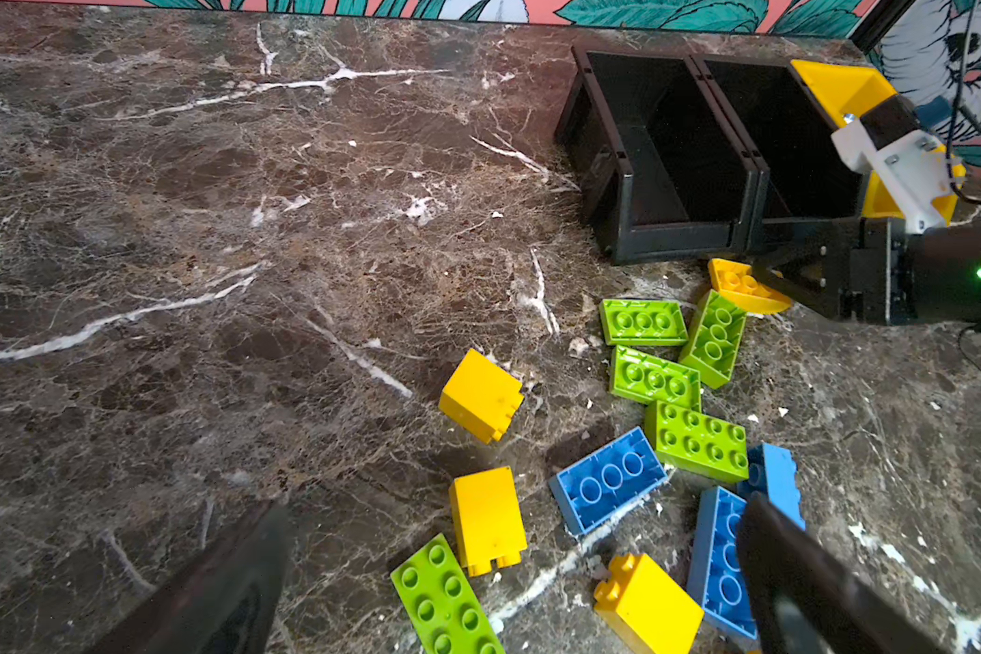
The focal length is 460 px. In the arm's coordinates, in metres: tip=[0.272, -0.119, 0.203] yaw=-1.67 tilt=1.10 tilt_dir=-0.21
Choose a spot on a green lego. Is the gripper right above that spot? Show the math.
Green lego: at (436, 594)
Going straight down, the gripper lands at: (426, 579)
Gap right in the image ≈ 0.006 m
Gap up in the image ≈ -0.005 m
Image right, in the arm's axes = (cos(yaw), sin(yaw)) = (cos(-1.67), sin(-1.67)) = (-0.099, -0.995)
Image up, in the arm's axes = (-sin(yaw), cos(yaw)) = (0.995, -0.099)
Move = gap right × image right + gap up × image up = 0.006 × (-0.099, -0.995) + (-0.005) × (0.995, -0.099) = (-0.006, -0.005) m
New position = tip + move = (0.272, -0.119) + (-0.006, -0.005) = (0.266, -0.124) m
Length of the move = √((-0.006)² + (-0.005)²) = 0.008 m
Lined up (within 0.02 m)? 0.008 < 0.02, so yes
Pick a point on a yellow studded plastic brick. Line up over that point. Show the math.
Yellow studded plastic brick: at (645, 605)
Going straight down, the gripper lands at: (426, 579)
Gap right in the image ≈ 0.110 m
Gap up in the image ≈ -0.011 m
Image right, in the arm's axes = (cos(yaw), sin(yaw)) = (cos(-1.67), sin(-1.67)) = (-0.099, -0.995)
Image up, in the arm's axes = (-sin(yaw), cos(yaw)) = (0.995, -0.099)
Move = gap right × image right + gap up × image up = 0.110 × (-0.099, -0.995) + (-0.011) × (0.995, -0.099) = (-0.022, -0.108) m
New position = tip + move = (0.272, -0.119) + (-0.022, -0.108) = (0.250, -0.227) m
Length of the move = √((-0.022)² + (-0.108)²) = 0.110 m
Lined up already (within 0.02 m)? 0.110 ≥ 0.02, so no
